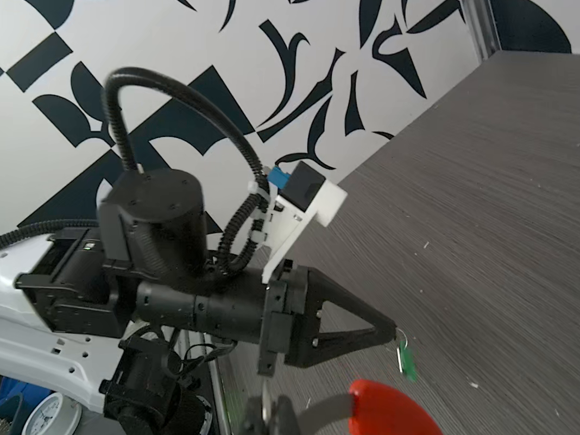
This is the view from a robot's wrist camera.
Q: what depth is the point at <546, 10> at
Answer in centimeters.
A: 62.3
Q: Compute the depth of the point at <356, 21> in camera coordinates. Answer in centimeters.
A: 66.8
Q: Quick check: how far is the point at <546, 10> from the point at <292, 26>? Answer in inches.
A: 16.5
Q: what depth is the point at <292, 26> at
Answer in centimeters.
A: 63.3
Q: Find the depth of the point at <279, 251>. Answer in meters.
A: 0.273
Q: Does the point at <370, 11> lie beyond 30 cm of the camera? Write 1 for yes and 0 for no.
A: 1
